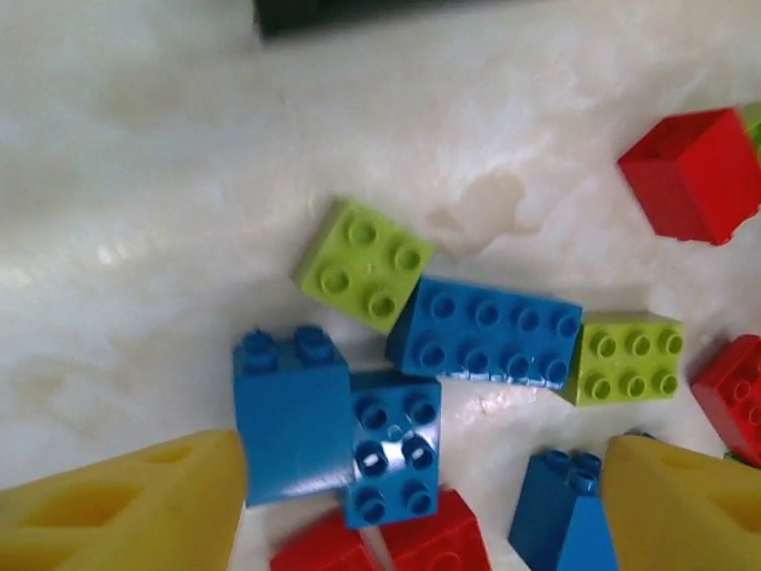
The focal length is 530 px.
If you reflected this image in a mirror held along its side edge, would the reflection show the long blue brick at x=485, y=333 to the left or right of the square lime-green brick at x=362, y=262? left
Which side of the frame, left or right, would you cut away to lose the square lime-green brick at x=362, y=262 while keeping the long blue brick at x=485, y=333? left
